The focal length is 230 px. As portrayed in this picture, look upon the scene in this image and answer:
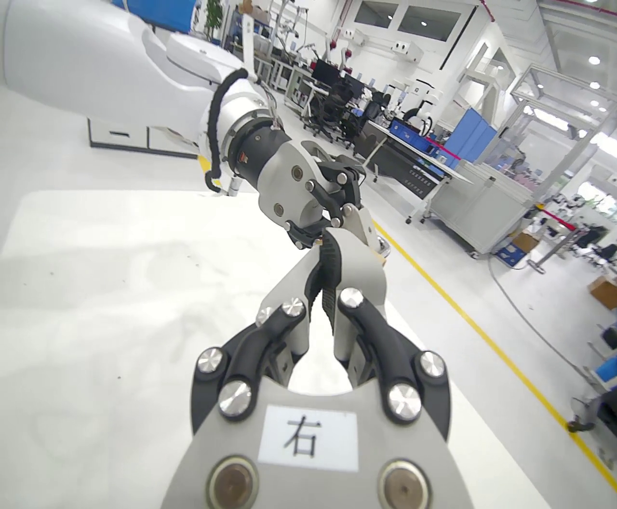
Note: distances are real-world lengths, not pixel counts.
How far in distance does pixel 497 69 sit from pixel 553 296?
490.2 cm

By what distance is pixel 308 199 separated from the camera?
0.593 ft

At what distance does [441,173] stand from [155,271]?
10.975 ft

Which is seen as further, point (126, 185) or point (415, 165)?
point (415, 165)

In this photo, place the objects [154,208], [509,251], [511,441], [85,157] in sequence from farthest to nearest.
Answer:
1. [509,251]
2. [85,157]
3. [511,441]
4. [154,208]

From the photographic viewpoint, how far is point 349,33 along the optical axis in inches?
227.01

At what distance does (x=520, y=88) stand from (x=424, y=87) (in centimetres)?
184.1

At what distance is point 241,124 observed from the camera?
0.637ft

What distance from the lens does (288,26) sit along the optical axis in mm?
4885

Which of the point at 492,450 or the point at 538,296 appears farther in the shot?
the point at 538,296

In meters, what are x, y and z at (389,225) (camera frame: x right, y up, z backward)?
(0.938, 0.236, -2.712)

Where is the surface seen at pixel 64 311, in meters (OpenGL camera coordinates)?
(-0.314, -0.083, -0.268)

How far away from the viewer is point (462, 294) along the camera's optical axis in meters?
2.138

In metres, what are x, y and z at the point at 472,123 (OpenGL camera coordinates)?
(3.488, 2.650, -4.787)

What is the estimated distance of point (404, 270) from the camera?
2.101m

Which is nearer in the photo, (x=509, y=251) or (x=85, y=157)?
(x=85, y=157)

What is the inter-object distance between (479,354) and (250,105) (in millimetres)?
2088

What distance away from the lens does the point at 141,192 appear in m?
0.475

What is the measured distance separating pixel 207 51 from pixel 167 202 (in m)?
0.364

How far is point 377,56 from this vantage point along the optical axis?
18.789ft

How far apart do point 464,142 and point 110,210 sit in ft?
20.784

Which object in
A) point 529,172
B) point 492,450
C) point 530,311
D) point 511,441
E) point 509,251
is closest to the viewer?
point 492,450

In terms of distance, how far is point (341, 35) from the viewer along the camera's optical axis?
229.32 inches
